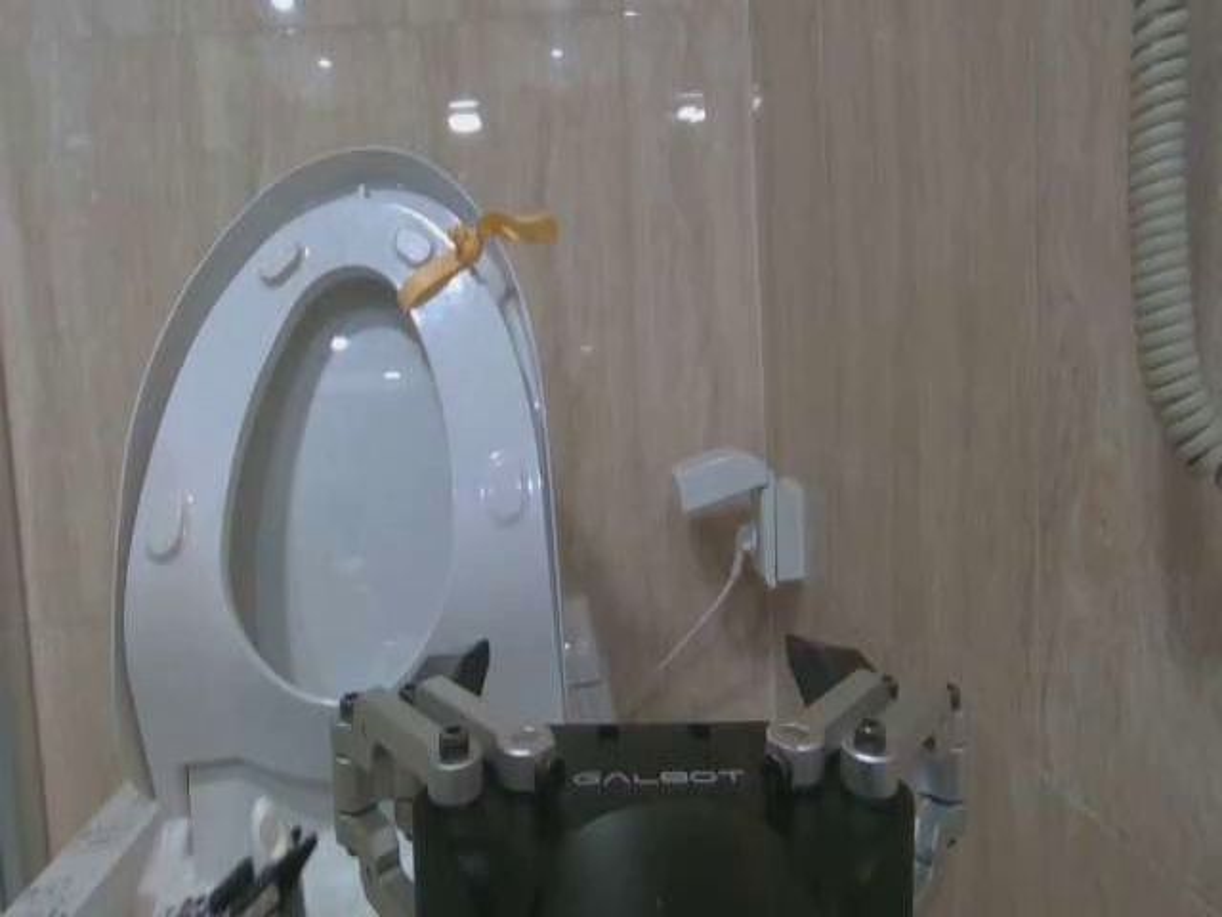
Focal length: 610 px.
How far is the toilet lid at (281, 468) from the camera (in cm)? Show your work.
Real span ≈ 38.0 cm
Opposite edges: (125, 480), (545, 448)
Span in the image = √((545 - 125)² + (480 - 448)²) = 421 px
Distance = focal length · real span / span in the image = 610 · 38.0 / 421 = 55.1 cm
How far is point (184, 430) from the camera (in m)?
0.546
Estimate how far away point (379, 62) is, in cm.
84.5
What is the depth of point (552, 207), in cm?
84.8
